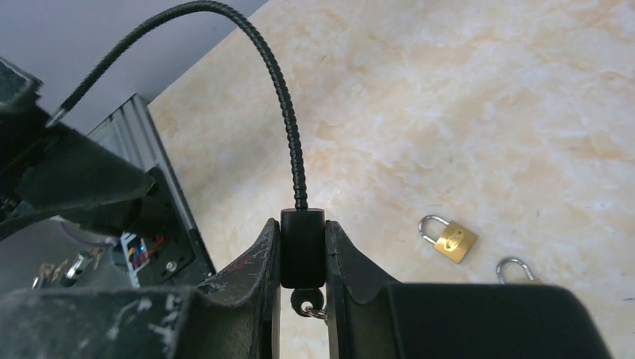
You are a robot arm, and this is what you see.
the brass padlock @ (455, 242)_width ... 3.6 cm
estimated depth of the brass padlock @ (455, 242) ... 34.5 cm
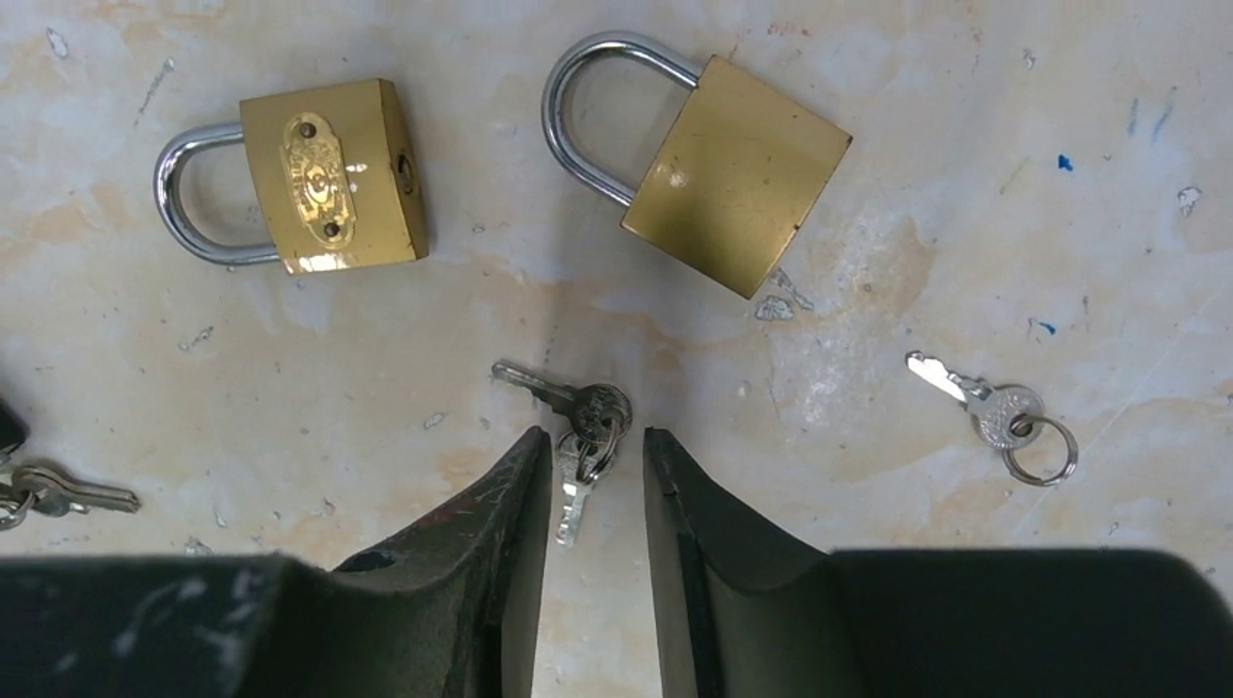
estimated depth of the silver key @ (583, 464) ... 15.5 cm
